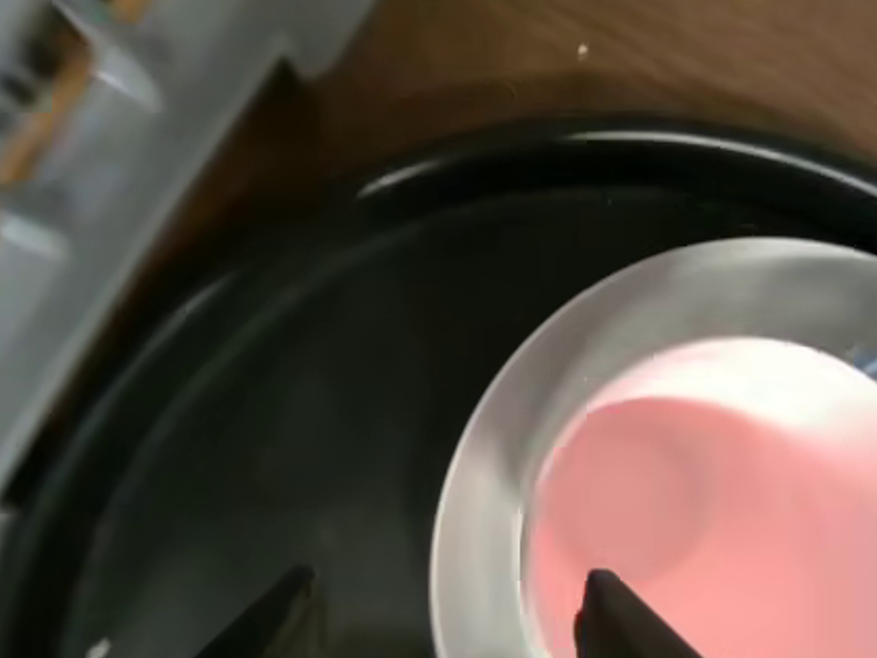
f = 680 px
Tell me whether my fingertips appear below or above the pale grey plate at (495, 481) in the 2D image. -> below
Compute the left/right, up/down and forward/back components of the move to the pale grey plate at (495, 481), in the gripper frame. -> 0.5 inches to the right, 1.8 inches down, 3.7 inches forward
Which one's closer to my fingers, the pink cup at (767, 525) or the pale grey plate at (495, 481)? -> pale grey plate
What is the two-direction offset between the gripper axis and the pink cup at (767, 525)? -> 3.8 inches to the right, 2.5 inches down
